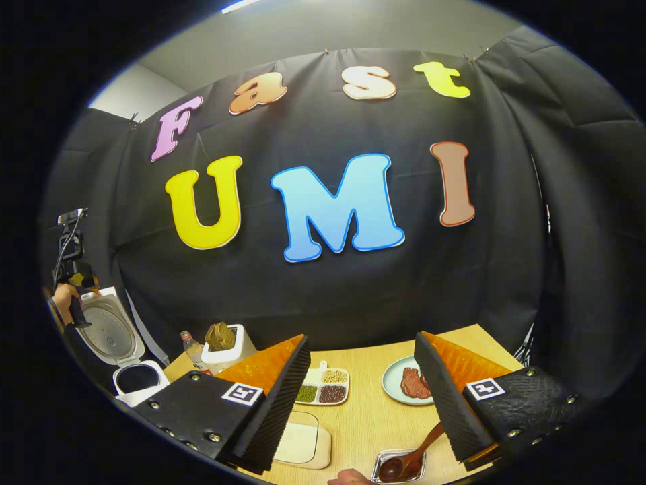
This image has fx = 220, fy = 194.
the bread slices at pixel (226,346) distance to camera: 0.480 m
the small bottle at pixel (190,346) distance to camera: 0.455 m
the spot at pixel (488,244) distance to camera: 0.574 m
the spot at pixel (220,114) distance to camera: 0.606 m
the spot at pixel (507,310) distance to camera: 0.538 m
